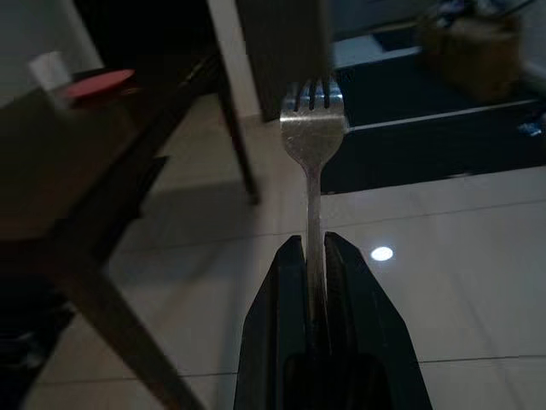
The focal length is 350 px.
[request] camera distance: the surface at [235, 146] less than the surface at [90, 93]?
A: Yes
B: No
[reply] B: No
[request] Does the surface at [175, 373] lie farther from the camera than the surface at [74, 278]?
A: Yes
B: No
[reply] A: Yes
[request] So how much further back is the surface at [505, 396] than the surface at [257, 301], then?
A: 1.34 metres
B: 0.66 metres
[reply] B: 0.66 metres
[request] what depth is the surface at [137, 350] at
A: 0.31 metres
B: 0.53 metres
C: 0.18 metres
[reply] B: 0.53 metres
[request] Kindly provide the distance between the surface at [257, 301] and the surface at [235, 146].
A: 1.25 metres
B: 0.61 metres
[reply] A: 1.25 metres
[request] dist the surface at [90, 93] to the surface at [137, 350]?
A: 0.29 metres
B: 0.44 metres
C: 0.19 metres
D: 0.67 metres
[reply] D: 0.67 metres
